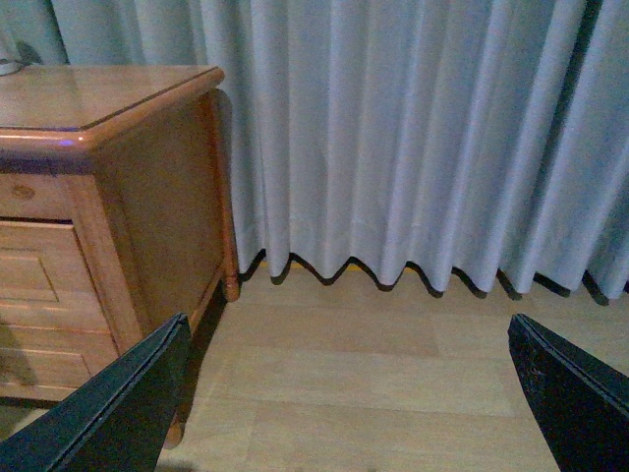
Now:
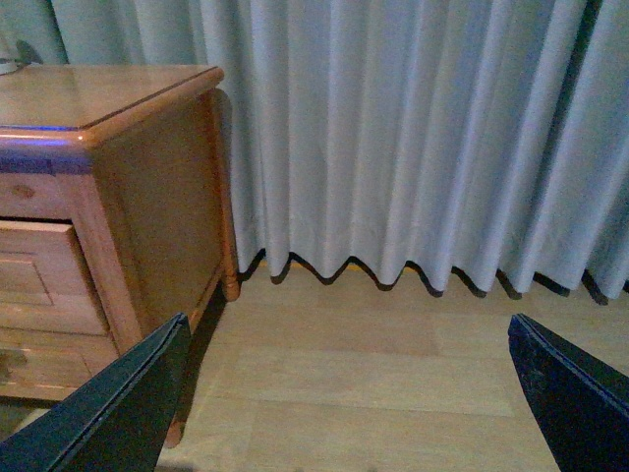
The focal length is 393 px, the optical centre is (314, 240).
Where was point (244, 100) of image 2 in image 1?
[244, 101]
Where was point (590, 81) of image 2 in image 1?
[590, 81]
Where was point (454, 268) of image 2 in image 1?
[455, 269]
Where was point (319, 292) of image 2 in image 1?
[320, 293]
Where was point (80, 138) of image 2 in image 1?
[80, 138]
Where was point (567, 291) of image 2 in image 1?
[567, 292]
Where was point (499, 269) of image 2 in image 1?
[500, 270]
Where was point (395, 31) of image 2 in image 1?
[395, 32]
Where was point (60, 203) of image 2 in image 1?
[61, 203]
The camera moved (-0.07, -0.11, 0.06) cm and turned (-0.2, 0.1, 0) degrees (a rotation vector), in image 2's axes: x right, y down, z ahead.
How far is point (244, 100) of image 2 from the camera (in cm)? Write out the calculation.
Match in image 1: (244, 101)
Lens distortion: small
With the camera's turn undone = (244, 101) rotated by (0.2, -0.1, 0) degrees = (243, 99)
Disparity in x = 243 − 244 = -1 px, too small to triangulate
Depth by eye ≈ 77.8 cm
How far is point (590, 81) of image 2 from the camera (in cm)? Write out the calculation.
Match in image 1: (590, 81)
Lens distortion: small
With the camera's turn undone = (590, 81) rotated by (0.2, -0.1, 0) degrees = (589, 80)
Disparity in x = 589 − 590 = -1 px, too small to triangulate
Depth by eye ≈ 66.3 cm
